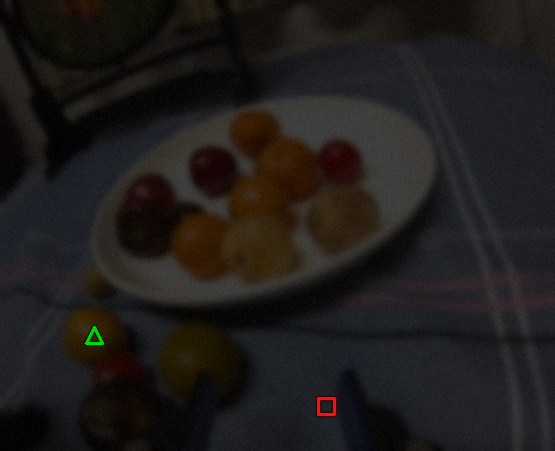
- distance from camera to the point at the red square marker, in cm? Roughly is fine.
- about 14cm
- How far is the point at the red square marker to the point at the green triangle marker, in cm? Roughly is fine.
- about 13cm
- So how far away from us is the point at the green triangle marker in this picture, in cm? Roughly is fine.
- about 17cm
